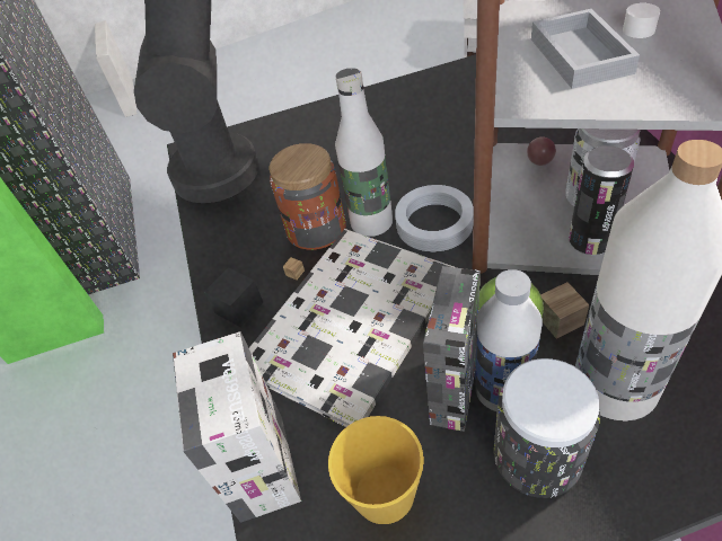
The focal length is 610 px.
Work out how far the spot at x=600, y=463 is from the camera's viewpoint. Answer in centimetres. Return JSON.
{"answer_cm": 59.8}

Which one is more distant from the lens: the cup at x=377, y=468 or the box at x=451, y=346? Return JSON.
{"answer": "cup"}

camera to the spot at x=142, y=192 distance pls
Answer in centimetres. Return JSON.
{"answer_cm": 238.2}

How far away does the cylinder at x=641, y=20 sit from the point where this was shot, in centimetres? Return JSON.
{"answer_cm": 65.1}

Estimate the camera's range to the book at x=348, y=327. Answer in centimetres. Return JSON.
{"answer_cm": 72.7}

